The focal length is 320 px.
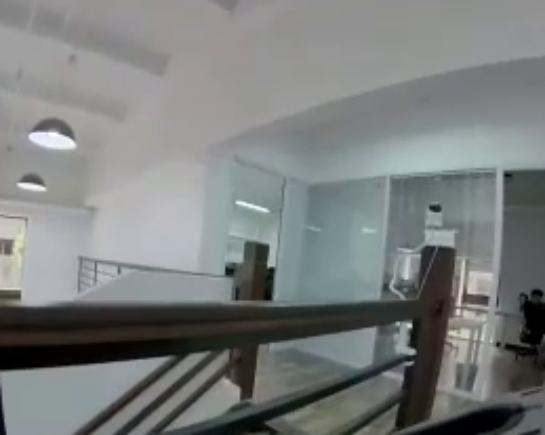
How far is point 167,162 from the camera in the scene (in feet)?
12.328

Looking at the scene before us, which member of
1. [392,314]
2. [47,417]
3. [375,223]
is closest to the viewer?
[392,314]

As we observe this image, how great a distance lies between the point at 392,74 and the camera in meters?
1.690

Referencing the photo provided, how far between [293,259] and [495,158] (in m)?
2.714

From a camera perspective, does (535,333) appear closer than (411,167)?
No

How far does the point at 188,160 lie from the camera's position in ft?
11.662

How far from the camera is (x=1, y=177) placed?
5.120 m

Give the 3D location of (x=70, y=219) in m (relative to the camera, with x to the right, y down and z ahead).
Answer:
(-4.288, -0.092, 6.167)

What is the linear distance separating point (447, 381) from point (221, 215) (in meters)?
3.110

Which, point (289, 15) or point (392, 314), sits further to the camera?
point (289, 15)

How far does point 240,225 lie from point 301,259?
3.256ft

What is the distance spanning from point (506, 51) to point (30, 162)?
720.7 centimetres

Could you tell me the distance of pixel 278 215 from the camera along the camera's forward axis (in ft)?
14.291

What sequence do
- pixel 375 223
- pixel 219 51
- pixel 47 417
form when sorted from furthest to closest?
pixel 375 223 → pixel 219 51 → pixel 47 417

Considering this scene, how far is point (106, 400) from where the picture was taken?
1.587 m

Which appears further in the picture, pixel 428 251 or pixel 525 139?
pixel 525 139

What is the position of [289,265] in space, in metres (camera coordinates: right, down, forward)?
(0.229, 0.653, 4.272)

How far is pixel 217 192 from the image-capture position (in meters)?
3.513

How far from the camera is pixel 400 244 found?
3.487 m

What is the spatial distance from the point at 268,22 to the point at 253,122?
97.9cm

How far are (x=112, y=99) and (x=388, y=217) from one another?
4420 millimetres

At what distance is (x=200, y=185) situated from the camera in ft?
11.336

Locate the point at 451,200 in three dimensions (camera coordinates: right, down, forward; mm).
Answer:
(1894, -233, 3168)
